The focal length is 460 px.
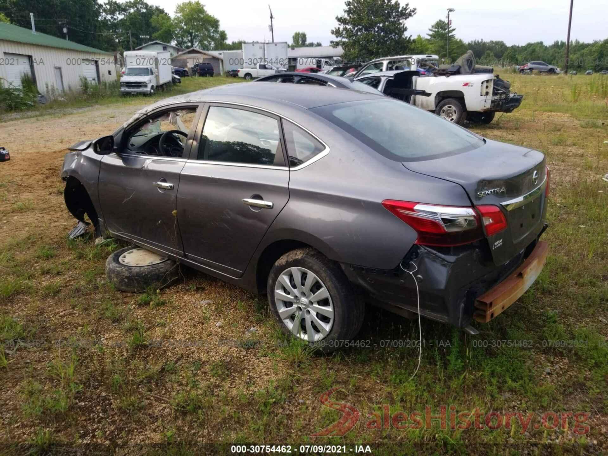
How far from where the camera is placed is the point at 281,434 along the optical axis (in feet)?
7.94

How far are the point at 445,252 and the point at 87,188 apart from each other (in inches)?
140

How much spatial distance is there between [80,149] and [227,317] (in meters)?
2.43

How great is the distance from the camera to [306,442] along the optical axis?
2361 mm

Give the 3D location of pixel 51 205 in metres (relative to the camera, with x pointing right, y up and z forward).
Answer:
(-3.51, 0.31, 6.34)

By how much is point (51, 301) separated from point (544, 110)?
1662 centimetres

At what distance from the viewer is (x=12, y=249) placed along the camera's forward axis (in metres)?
4.80

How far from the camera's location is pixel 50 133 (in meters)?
13.2

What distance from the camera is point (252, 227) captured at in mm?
3057

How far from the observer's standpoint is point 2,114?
1825 centimetres

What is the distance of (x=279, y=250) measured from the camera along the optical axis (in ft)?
10.1

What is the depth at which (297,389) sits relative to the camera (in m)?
2.73

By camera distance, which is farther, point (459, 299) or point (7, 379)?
point (7, 379)

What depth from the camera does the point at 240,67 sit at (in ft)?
185

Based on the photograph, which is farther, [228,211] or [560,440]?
[228,211]

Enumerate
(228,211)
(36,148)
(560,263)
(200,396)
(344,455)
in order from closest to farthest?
(344,455) < (200,396) < (228,211) < (560,263) < (36,148)

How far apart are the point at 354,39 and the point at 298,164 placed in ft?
133

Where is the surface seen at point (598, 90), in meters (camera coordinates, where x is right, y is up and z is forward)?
(11.07, 5.17, 17.17)

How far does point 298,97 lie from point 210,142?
75cm

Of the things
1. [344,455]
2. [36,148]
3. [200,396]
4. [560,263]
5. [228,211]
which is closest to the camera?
[344,455]

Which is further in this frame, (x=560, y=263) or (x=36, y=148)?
(x=36, y=148)

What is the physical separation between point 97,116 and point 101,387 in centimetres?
1692

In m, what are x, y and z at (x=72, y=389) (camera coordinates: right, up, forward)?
(-1.38, -0.97, 2.72)
